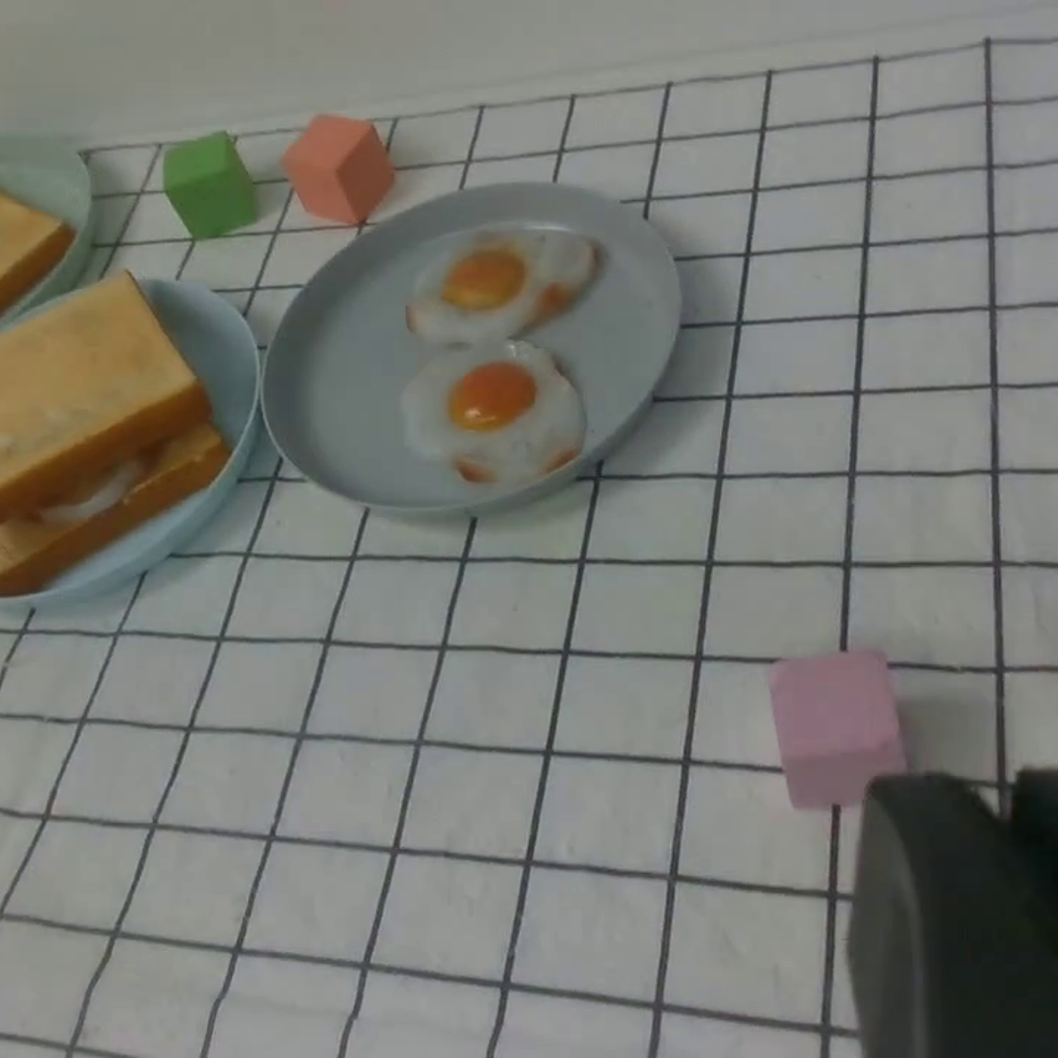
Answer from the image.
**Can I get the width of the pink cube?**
Approx. 3.5 cm

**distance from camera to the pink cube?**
Approx. 39.2 cm

